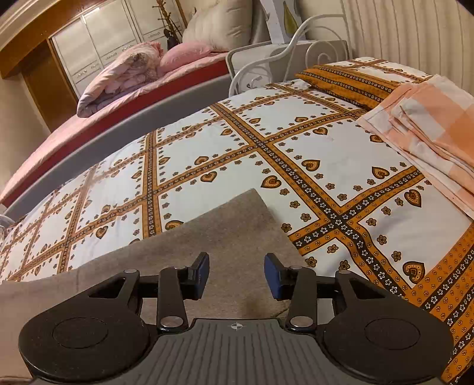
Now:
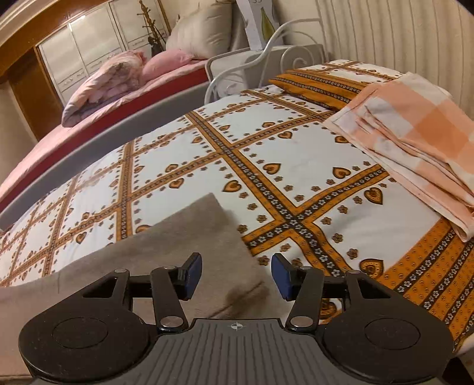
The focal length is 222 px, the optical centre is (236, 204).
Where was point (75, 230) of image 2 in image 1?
[95, 223]
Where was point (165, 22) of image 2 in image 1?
[181, 15]
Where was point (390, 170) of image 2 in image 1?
[425, 173]
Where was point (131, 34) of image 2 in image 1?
[147, 26]
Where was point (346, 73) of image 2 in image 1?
[374, 71]
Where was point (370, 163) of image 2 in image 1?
[406, 165]
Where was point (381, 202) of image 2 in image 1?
[420, 204]
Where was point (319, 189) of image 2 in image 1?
[361, 188]
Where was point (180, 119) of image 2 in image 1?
[205, 110]
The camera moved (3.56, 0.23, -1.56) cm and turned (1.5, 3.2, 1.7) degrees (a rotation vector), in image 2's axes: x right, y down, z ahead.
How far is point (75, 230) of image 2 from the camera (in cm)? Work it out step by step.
Match in image 1: (95, 223)
Lens distortion: too large to triangulate
Estimated depth ≈ 34.8 cm
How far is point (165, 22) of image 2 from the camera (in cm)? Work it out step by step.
Match in image 1: (181, 15)
Lens distortion: too large to triangulate
Estimated depth ≈ 260.7 cm
